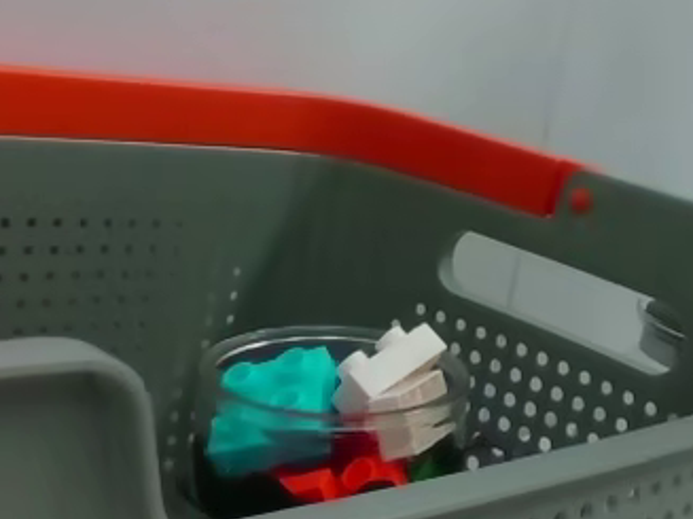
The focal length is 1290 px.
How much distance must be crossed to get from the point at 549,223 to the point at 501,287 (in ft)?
0.738

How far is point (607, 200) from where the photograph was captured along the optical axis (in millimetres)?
466

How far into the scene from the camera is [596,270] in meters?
0.470

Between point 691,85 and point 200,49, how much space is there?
1.209ft

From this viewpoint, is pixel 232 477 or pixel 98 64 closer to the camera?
pixel 232 477

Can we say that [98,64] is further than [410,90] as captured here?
No

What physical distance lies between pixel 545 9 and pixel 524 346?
0.754 ft

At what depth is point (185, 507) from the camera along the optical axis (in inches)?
13.80

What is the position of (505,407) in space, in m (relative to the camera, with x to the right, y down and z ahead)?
(0.061, 0.057, 0.496)

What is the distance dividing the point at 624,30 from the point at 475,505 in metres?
0.502

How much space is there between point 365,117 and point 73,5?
12.8cm

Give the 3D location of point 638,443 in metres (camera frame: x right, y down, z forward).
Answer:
(0.068, 0.043, 0.299)

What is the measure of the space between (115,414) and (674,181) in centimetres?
65.0

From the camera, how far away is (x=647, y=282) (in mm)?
452

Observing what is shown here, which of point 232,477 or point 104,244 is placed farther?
point 104,244

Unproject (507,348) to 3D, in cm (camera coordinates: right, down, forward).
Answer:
(6.2, 3.5, 49.7)

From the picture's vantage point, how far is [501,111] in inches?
25.80

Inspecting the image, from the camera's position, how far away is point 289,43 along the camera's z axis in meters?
0.546

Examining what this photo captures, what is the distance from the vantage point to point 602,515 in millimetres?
300

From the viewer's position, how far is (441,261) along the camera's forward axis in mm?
518

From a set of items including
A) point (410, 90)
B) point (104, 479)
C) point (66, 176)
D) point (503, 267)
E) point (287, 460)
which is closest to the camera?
point (104, 479)

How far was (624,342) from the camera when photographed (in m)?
0.804

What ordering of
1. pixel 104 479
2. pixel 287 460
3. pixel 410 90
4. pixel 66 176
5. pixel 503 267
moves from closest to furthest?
pixel 104 479 < pixel 287 460 < pixel 66 176 < pixel 410 90 < pixel 503 267
